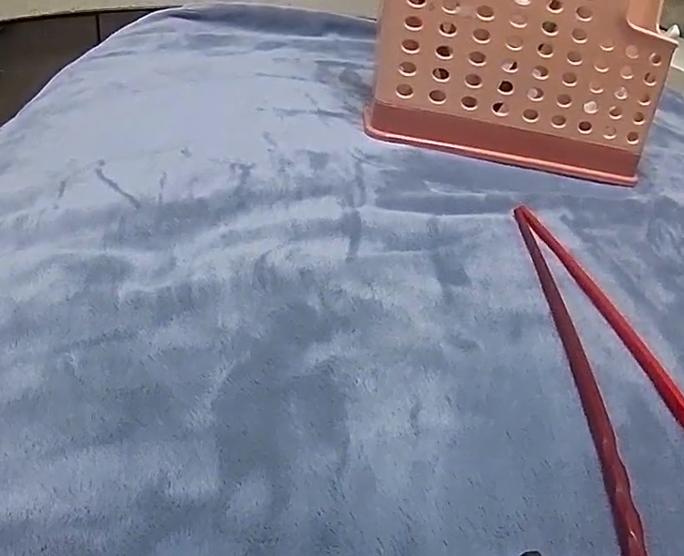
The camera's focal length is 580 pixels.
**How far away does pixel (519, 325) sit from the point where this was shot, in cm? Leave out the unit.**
22.3

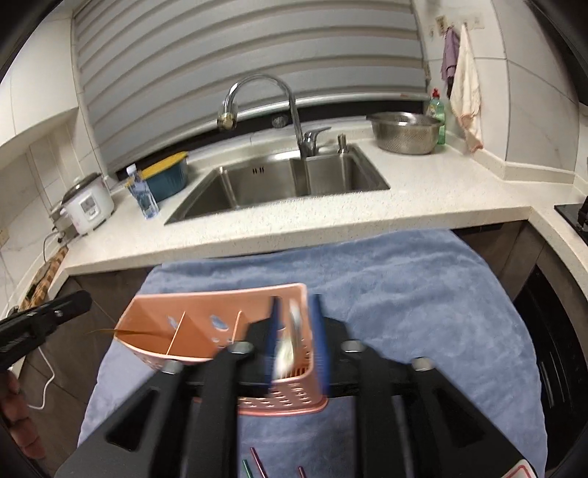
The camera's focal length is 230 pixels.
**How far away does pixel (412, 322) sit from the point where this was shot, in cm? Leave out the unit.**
25.4

